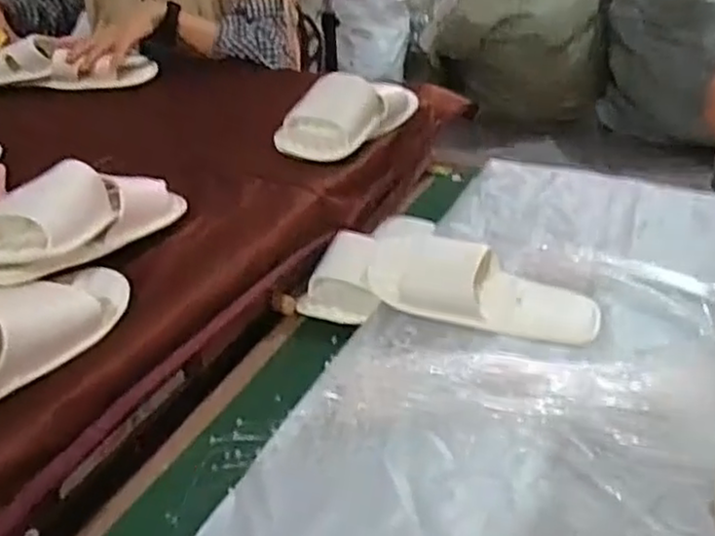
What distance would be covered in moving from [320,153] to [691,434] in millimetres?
473

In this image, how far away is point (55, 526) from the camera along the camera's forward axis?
1.727 feet

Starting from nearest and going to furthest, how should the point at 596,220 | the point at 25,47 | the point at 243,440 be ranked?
the point at 243,440, the point at 596,220, the point at 25,47

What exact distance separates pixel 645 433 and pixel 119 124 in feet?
2.884

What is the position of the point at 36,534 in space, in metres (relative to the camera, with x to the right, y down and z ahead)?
(-0.222, 0.185, 0.508)

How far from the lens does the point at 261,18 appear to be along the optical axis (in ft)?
4.024

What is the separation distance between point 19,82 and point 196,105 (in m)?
0.262

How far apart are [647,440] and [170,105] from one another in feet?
2.878

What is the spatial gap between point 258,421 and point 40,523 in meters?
0.178

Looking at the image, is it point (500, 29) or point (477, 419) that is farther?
point (500, 29)

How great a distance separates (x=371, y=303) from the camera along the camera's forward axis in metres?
0.745

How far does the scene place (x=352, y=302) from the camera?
0.752 metres

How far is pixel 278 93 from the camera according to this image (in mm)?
1243

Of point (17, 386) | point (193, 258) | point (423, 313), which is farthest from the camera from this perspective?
point (423, 313)

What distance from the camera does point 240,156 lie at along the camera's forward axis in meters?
1.240

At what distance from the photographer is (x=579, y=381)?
667 millimetres

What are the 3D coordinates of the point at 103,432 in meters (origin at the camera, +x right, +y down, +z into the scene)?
(-0.184, 0.119, 0.530)

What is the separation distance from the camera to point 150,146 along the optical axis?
1.168 m

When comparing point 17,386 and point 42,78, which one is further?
point 42,78

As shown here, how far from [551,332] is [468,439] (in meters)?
0.178

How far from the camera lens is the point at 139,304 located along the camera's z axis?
60.2 cm

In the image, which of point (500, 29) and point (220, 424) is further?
point (500, 29)

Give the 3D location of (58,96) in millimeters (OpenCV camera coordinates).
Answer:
(-446, -255, 1094)
